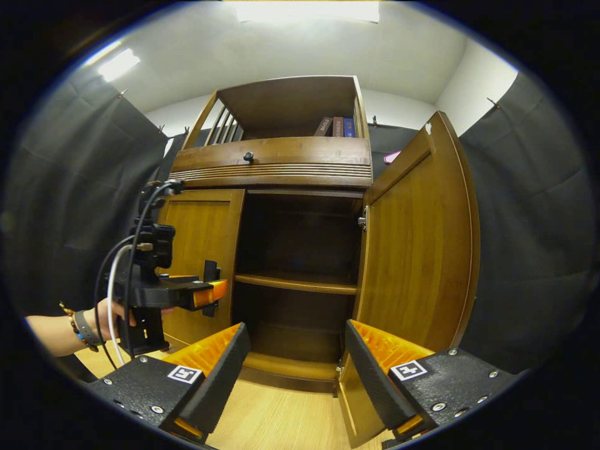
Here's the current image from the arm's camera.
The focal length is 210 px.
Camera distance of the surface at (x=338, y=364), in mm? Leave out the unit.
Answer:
410
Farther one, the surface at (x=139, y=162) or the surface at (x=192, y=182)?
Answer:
surface at (x=139, y=162)
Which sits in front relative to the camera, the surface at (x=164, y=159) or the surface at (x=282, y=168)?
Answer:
surface at (x=282, y=168)
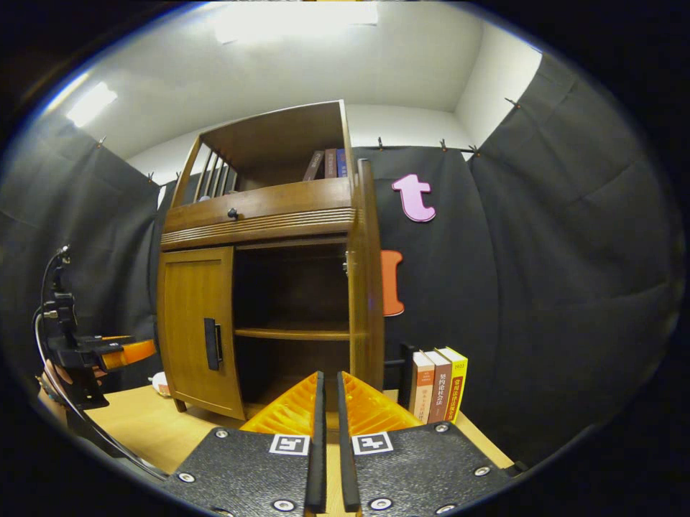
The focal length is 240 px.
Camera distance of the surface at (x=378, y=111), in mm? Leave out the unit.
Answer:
1806
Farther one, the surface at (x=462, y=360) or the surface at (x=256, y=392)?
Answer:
surface at (x=256, y=392)
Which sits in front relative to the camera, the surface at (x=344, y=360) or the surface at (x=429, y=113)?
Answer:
surface at (x=344, y=360)
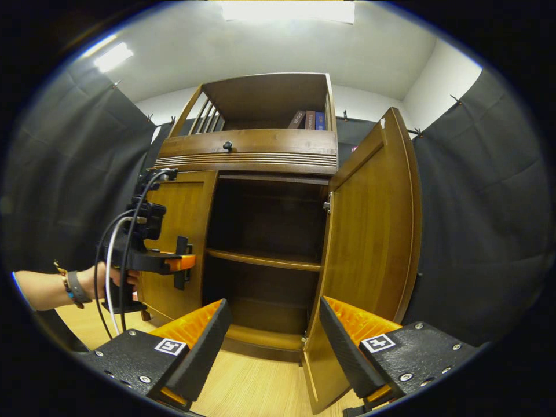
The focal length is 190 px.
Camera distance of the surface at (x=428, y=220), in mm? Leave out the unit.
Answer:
803
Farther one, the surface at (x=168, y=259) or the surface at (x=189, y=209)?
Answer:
surface at (x=189, y=209)
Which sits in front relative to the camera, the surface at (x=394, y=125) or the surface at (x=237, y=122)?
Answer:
surface at (x=394, y=125)
